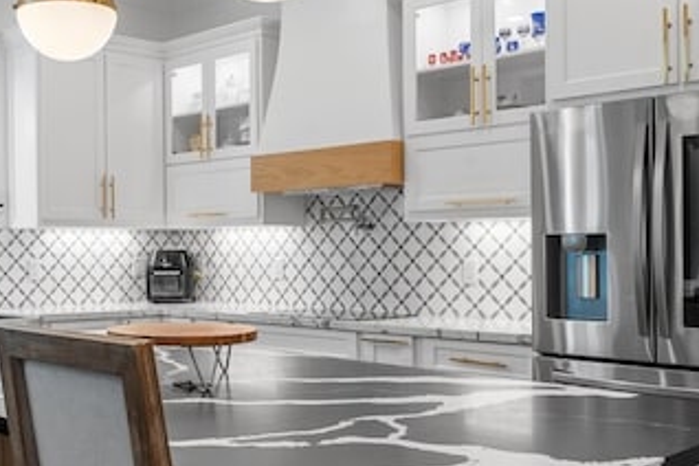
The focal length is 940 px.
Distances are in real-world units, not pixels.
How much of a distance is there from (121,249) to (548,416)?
4.26 m

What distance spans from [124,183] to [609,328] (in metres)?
3.07

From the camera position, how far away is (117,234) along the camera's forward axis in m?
5.75

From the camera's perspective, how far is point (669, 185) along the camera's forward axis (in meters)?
3.21

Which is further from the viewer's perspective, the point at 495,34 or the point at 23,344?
the point at 495,34

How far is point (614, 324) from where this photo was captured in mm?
3304

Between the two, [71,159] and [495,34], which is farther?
[71,159]

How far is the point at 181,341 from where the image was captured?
2077 millimetres

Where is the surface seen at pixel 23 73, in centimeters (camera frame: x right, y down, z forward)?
(-180, -89, 506)

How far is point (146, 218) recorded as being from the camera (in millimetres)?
5504

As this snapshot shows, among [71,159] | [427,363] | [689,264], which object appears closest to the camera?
[689,264]

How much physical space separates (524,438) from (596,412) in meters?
0.34

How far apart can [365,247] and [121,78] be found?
175 centimetres

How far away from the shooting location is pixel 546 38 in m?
3.62

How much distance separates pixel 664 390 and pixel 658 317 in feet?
0.77

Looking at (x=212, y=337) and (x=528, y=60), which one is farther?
(x=528, y=60)

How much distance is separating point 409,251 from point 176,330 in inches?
106

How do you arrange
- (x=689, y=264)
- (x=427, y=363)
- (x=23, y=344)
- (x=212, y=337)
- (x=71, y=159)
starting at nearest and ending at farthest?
(x=23, y=344), (x=212, y=337), (x=689, y=264), (x=427, y=363), (x=71, y=159)

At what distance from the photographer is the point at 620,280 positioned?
3284 millimetres

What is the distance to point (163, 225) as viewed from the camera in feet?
18.3

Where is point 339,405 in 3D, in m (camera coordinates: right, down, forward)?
(-0.02, 0.37, 2.02)

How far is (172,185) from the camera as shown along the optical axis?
5573mm

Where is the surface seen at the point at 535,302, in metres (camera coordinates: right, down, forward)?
(0.66, 0.25, 3.52)
